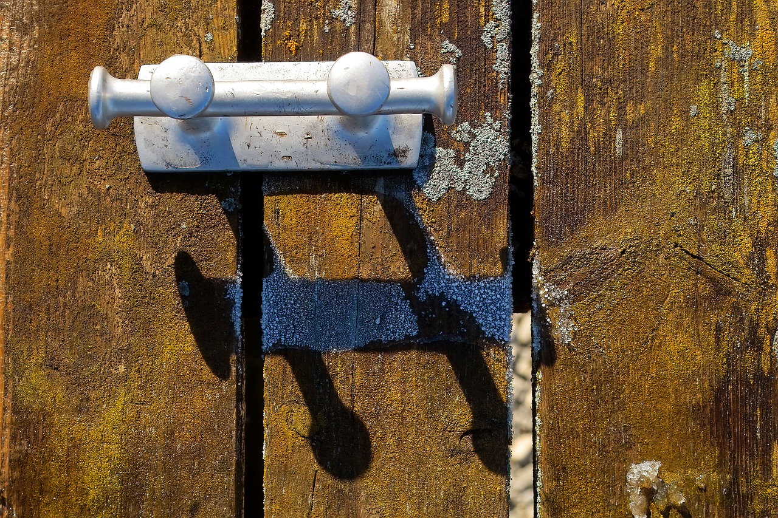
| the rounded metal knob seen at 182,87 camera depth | 0.340 meters |
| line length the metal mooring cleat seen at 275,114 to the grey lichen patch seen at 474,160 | 0.116 meters |
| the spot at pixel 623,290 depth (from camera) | 0.412 meters |
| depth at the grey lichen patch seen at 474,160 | 0.408 meters |
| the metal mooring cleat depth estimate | 0.359 meters |
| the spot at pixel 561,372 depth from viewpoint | 0.415 meters |
